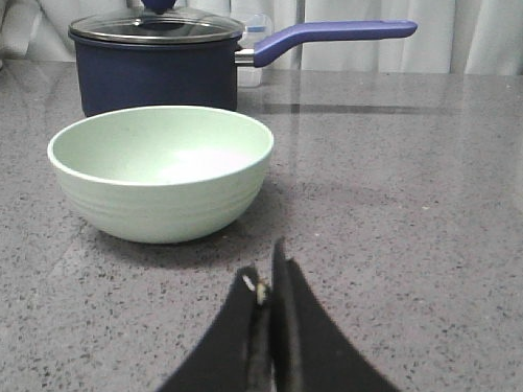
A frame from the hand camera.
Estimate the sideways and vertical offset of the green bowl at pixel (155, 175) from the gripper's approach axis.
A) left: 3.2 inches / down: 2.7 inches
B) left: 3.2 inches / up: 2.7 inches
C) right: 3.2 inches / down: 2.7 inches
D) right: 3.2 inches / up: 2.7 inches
A)
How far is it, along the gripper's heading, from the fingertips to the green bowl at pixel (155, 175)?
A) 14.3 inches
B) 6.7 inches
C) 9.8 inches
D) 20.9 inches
C)
